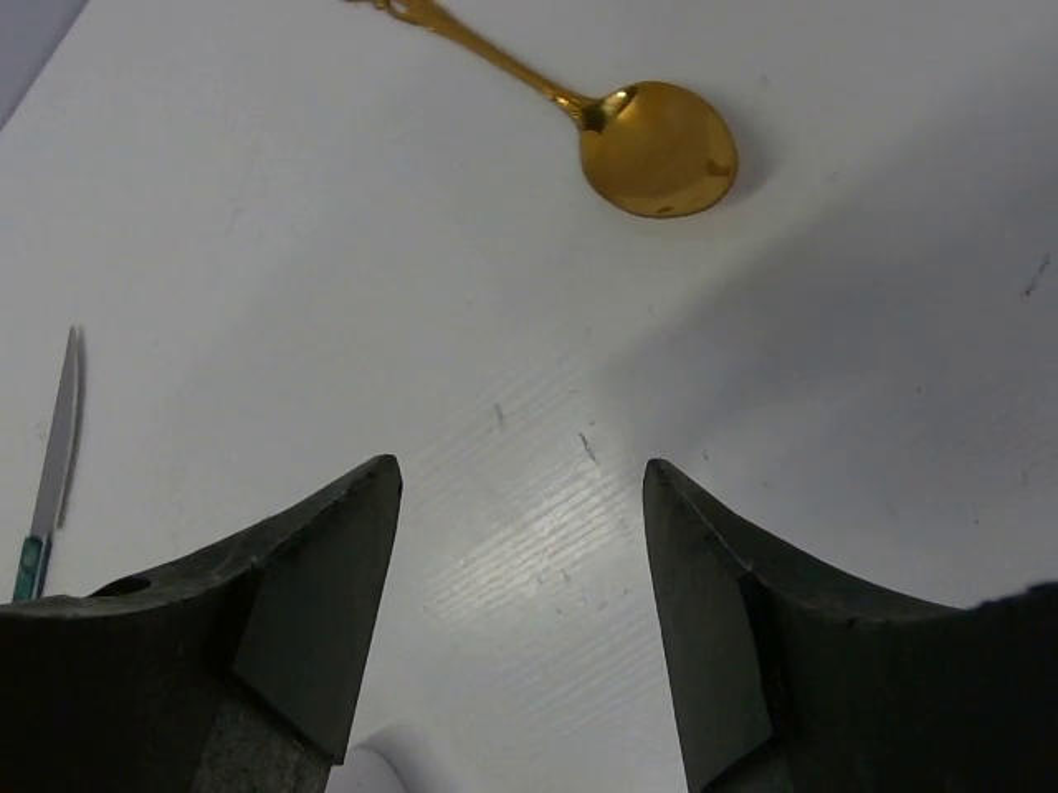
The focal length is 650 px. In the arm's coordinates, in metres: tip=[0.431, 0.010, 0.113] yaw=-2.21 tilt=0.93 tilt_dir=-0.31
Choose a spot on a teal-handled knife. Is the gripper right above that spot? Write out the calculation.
Teal-handled knife: pixel (35, 554)
Going straight down, the gripper lands at: (631, 442)
Offset right in the picture ≈ -0.328 m
Offset up in the picture ≈ -0.072 m
Picture right, in the arm's axes = (cos(yaw), sin(yaw)) = (cos(-2.21), sin(-2.21)) = (-0.597, -0.803)
Picture up, in the arm's axes = (-sin(yaw), cos(yaw)) = (0.803, -0.597)
Move = offset right × picture right + offset up × picture up = -0.328 × (-0.597, -0.803) + (-0.072) × (0.803, -0.597) = (0.138, 0.306) m
New position = tip + move = (0.431, 0.010) + (0.138, 0.306) = (0.569, 0.316) m
Distance to move = √(0.138² + 0.306²) = 0.336 m
Lined up (within 0.02 m)? 0.336 ≥ 0.02, so no
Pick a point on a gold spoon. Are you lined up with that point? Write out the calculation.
Gold spoon: pixel (658, 156)
Going straight down, the gripper lands at: (631, 442)
Offset right in the picture ≈ 0.015 m
Offset up in the picture ≈ 0.094 m
Picture right, in the arm's axes = (cos(yaw), sin(yaw)) = (cos(-2.21), sin(-2.21)) = (-0.597, -0.803)
Picture up, in the arm's axes = (-sin(yaw), cos(yaw)) = (0.803, -0.597)
Move = offset right × picture right + offset up × picture up = 0.015 × (-0.597, -0.803) + 0.094 × (0.803, -0.597) = (0.067, -0.068) m
New position = tip + move = (0.431, 0.010) + (0.067, -0.068) = (0.498, -0.058) m
Distance to move = √(0.067² + (-0.068)²) = 0.095 m
Lined up (within 0.02 m)? 0.095 ≥ 0.02, so no
